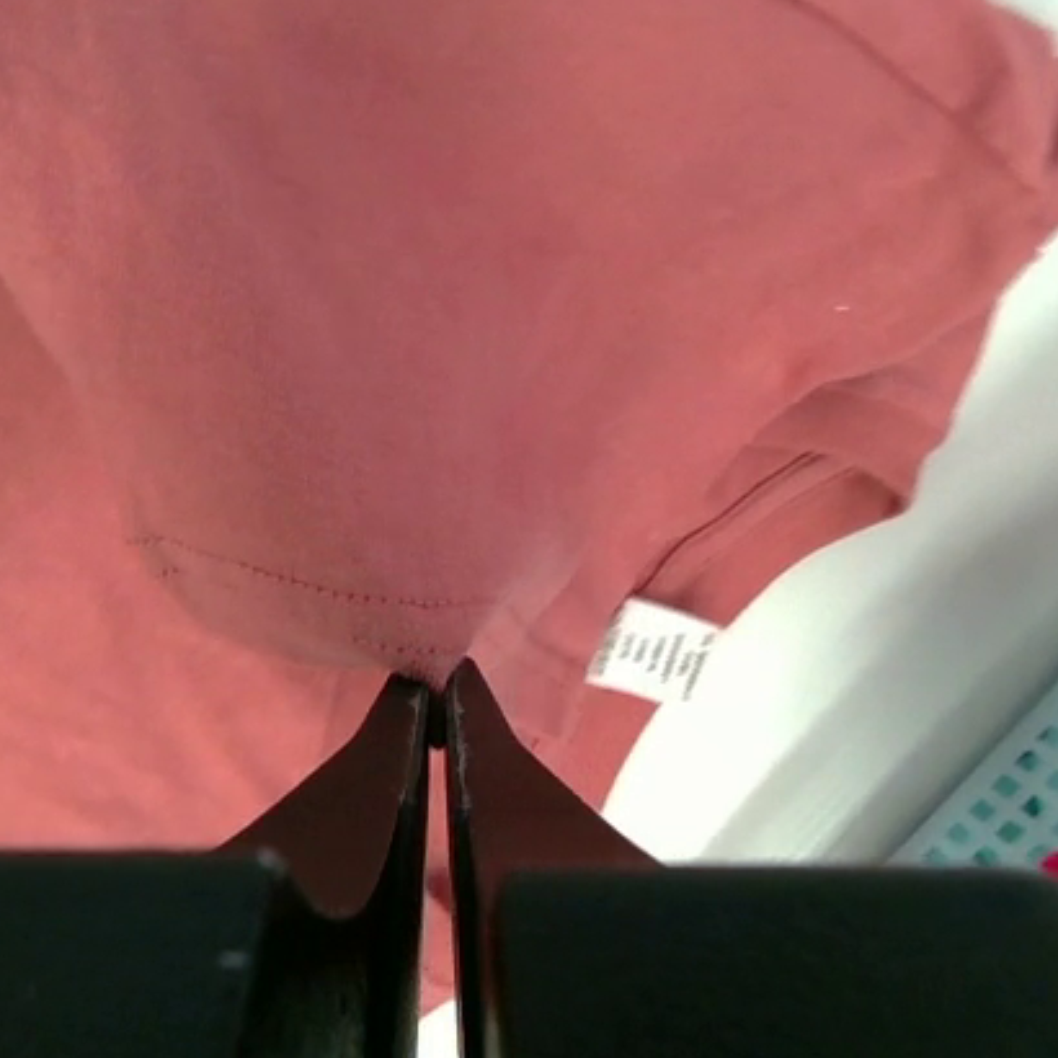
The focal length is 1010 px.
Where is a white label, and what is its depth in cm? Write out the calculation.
Location: (656, 651)
Opposite edges: (638, 697), (668, 609)
Apparent span = √((668 − 638)² + (697 − 609)²) = 93 px
Real span ≈ 2.5 cm
Distance from the camera = focal length × real span / apparent span = 1010 × 2.5 / 93 = 27.2 cm
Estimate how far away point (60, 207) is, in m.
0.169
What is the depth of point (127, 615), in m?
0.237
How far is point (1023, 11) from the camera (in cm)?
24.1
